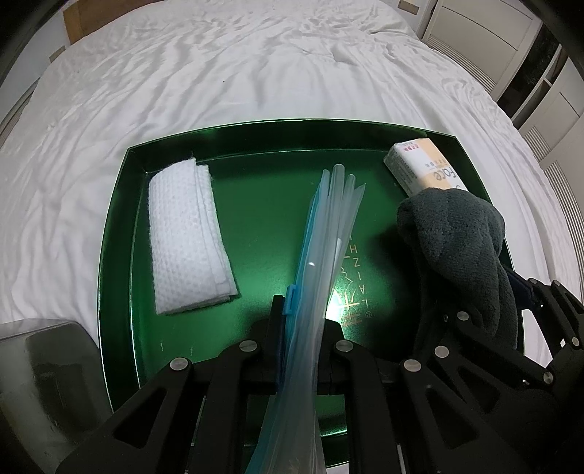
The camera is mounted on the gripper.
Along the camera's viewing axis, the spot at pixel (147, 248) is 13.5 cm out.
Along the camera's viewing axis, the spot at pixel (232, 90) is 18.8 cm out.
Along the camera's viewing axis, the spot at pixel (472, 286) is 7.8 cm out.
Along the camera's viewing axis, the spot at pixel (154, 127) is 16.3 cm out.
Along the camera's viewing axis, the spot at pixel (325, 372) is 6.6 cm out.
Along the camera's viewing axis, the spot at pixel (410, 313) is 13.1 cm out.
